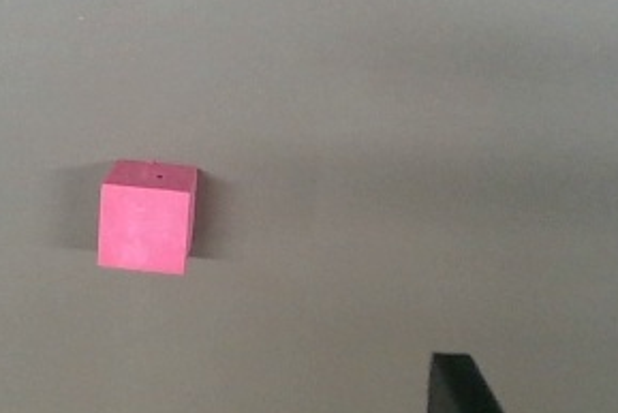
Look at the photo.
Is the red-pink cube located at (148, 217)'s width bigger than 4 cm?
Yep
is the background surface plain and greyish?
yes, it's plain and greyish
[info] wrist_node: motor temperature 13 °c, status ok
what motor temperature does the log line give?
the log line gives a motor temperature of 13 °c.
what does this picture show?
it shows a bright pink cube with a small dark hole in its top side on a grey surface, with a dark gripper tip poking in at the bottom edge.
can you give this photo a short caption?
a pink block sits alone on a plain grey surface.
